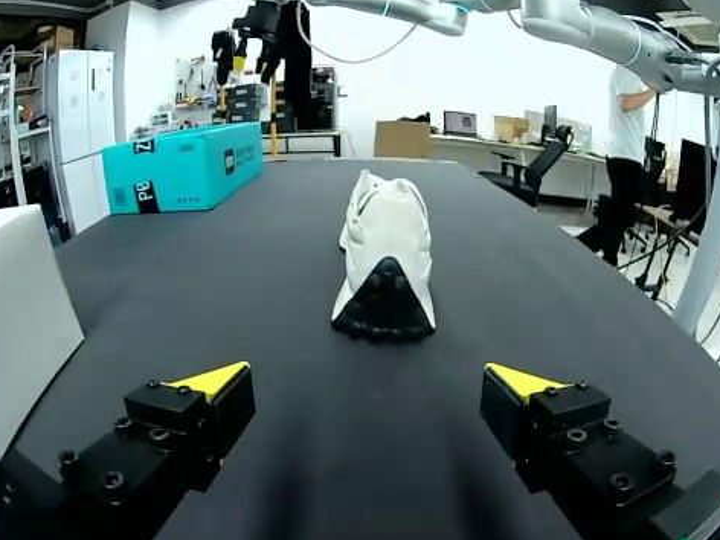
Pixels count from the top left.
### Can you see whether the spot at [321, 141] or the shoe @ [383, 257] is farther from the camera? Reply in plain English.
Out of the spot at [321, 141] and the shoe @ [383, 257], the one further from the camera is the spot at [321, 141].

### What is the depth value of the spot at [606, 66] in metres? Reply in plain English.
The camera is separated from the spot at [606, 66] by 2.61 m.

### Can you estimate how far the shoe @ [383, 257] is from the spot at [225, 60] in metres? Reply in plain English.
As the crow flies, the spot at [225, 60] to the shoe @ [383, 257] is 2.82 m.

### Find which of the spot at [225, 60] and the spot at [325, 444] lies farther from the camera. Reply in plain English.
Seen from the camera, of the spot at [225, 60] and the spot at [325, 444] the further one is the spot at [225, 60].

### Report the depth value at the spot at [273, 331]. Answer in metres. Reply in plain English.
The estimated depth of the spot at [273, 331] from the camera is 0.28 m.

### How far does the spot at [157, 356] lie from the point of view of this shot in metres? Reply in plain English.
The camera sees the spot at [157, 356] at a depth of 0.24 m.

